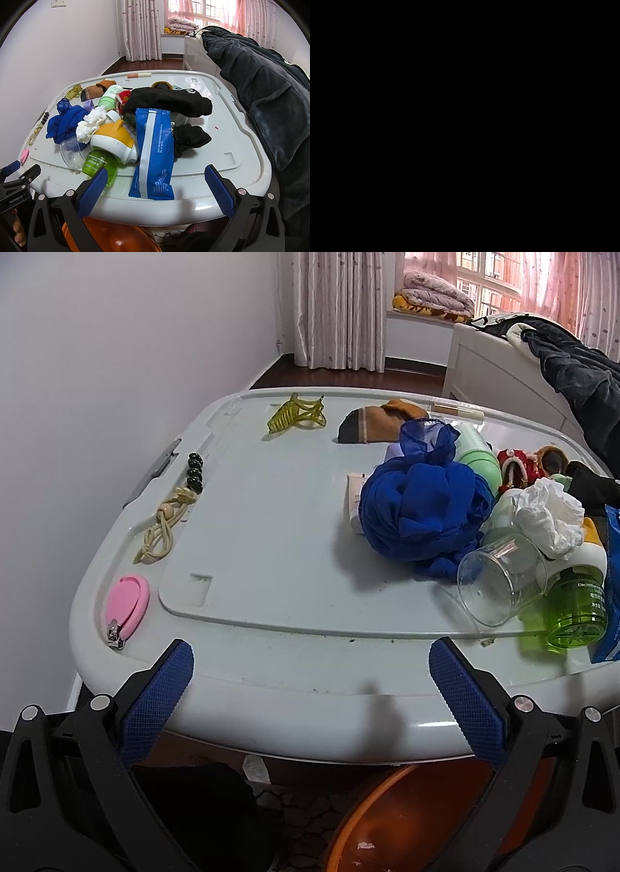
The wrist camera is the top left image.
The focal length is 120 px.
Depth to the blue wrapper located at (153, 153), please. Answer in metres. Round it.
About 0.13 m.
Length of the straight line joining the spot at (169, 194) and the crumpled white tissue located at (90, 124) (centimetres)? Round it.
14 cm
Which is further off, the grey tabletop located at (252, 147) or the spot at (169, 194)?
It's the grey tabletop located at (252, 147).
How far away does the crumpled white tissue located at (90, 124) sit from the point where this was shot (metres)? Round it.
The depth is 0.14 m.
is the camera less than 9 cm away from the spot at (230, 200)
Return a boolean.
True
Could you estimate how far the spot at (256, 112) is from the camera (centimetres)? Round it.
19 cm from the camera.
